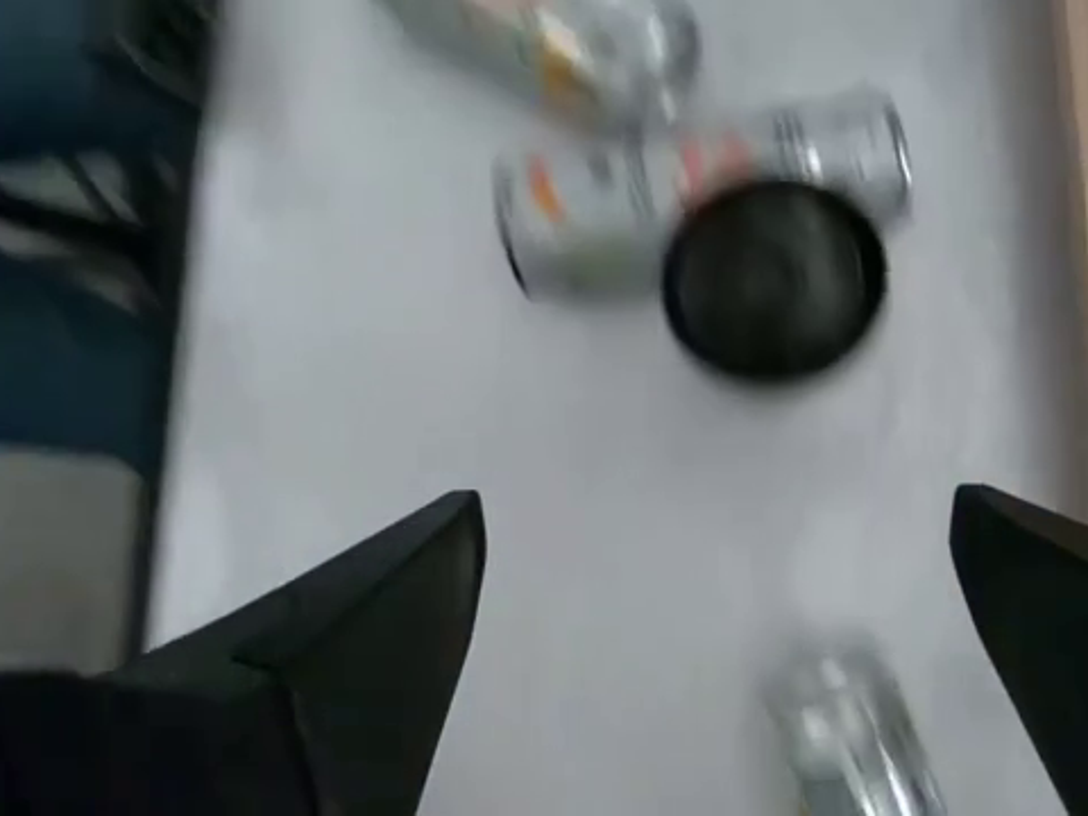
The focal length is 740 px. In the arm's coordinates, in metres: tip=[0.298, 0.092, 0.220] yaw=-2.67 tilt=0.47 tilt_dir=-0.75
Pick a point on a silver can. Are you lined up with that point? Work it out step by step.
Silver can: pixel (835, 703)
Spot straight below the gripper: (764, 486)
Gap right in the image ≈ 0.031 m
Gap up in the image ≈ -0.094 m
Image right, in the arm's axes = (cos(yaw), sin(yaw)) = (cos(-2.67), sin(-2.67)) = (-0.891, -0.454)
Image up, in the arm's axes = (-sin(yaw), cos(yaw)) = (0.454, -0.891)
Move = gap right × image right + gap up × image up = 0.031 × (-0.891, -0.454) + (-0.094) × (0.454, -0.891) = (-0.070, 0.070) m
Target = tip + move = (0.298, 0.092) + (-0.070, 0.070) = (0.228, 0.162) m
Length of the move = √((-0.070)² + 0.070²) = 0.099 m
Lined up (within 0.02 m)? 0.099 ≥ 0.02, so no
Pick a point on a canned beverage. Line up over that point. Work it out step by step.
Canned beverage: pixel (595, 205)
Spot straight below the gripper: (764, 486)
Gap right in the image ≈ -0.061 m
Gap up in the image ≈ 0.111 m
Image right, in the arm's axes = (cos(yaw), sin(yaw)) = (cos(-2.67), sin(-2.67)) = (-0.891, -0.454)
Image up, in the arm's axes = (-sin(yaw), cos(yaw)) = (0.454, -0.891)
Move = gap right × image right + gap up × image up = -0.061 × (-0.891, -0.454) + 0.111 × (0.454, -0.891) = (0.105, -0.071) m
Target = tip + move = (0.298, 0.092) + (0.105, -0.071) = (0.403, 0.021) m
Length of the move = √(0.105² + (-0.071)²) = 0.127 m
Lined up already (within 0.02 m)? 0.127 ≥ 0.02, so no
